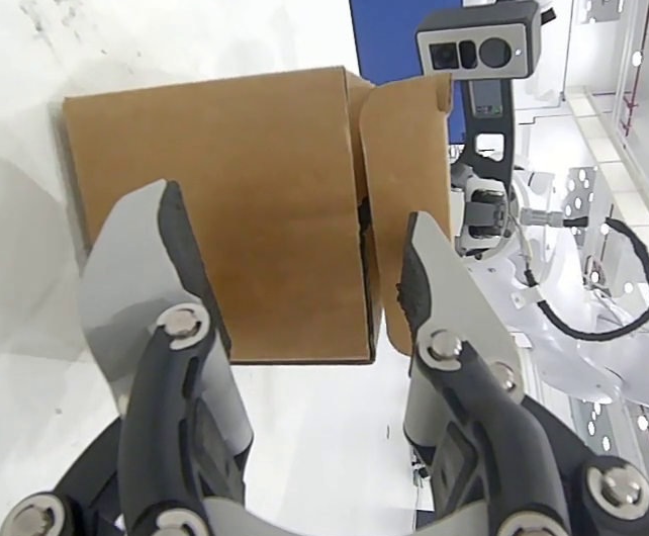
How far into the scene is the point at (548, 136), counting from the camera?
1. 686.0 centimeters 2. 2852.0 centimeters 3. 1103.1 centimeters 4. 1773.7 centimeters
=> 1. 686.0 centimeters
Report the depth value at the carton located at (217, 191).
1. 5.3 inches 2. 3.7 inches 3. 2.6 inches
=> 1. 5.3 inches
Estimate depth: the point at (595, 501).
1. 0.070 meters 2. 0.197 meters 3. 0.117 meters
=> 1. 0.070 meters
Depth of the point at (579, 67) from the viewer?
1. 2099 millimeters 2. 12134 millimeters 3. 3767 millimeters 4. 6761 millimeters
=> 4. 6761 millimeters
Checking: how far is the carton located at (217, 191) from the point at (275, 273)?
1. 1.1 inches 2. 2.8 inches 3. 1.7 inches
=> 1. 1.1 inches
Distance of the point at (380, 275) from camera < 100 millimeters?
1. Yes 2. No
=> 2. No
